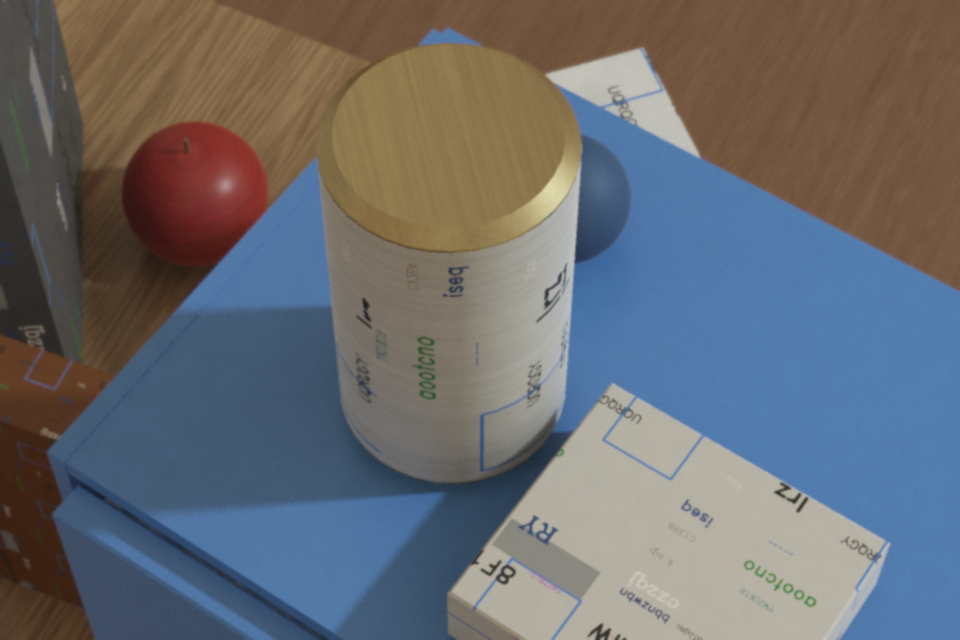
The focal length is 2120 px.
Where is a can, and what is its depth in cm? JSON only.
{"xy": [450, 257], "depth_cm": 51.2}
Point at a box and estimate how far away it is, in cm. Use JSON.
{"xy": [663, 545], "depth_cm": 56.9}
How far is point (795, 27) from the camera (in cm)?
208.5
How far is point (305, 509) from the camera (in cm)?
60.4
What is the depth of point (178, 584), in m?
0.600
